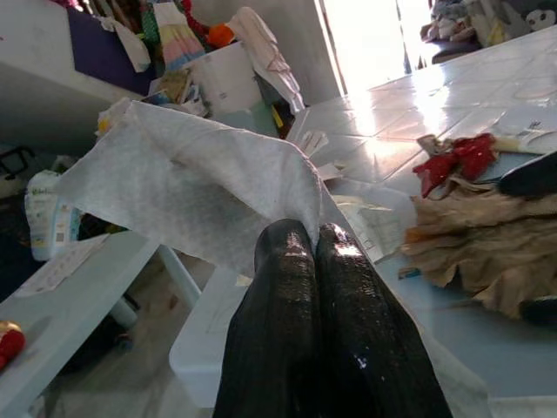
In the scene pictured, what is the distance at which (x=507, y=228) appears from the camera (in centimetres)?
21.8

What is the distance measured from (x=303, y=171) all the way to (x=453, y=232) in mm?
179

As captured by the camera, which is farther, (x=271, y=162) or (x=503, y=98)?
(x=503, y=98)

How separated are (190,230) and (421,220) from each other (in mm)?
196

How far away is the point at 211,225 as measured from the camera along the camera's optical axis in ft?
0.392

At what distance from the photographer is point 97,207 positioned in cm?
11.5

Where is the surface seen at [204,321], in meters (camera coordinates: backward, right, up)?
(-0.274, -0.059, -0.087)

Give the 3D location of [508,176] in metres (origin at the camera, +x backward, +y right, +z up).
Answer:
(-0.207, 0.134, 0.019)

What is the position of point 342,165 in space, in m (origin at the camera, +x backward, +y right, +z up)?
(-0.469, 0.081, 0.057)

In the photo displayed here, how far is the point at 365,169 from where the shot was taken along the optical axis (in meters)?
0.432

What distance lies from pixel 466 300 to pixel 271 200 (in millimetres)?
157

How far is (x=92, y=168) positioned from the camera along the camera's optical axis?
0.114 metres

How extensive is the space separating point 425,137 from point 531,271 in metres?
0.176

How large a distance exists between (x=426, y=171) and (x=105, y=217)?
0.903 ft

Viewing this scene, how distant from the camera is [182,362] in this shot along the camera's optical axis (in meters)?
0.243

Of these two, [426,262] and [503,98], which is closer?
[426,262]

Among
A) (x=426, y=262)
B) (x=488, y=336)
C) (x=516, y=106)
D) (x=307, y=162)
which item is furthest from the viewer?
(x=516, y=106)

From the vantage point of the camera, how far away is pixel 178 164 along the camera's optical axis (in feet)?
0.376

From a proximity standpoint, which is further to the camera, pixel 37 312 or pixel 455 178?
pixel 37 312

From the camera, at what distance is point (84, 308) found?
0.903 m

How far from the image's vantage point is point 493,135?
361 millimetres

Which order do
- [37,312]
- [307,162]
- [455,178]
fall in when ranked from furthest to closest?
[37,312] → [455,178] → [307,162]

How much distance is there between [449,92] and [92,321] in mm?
940
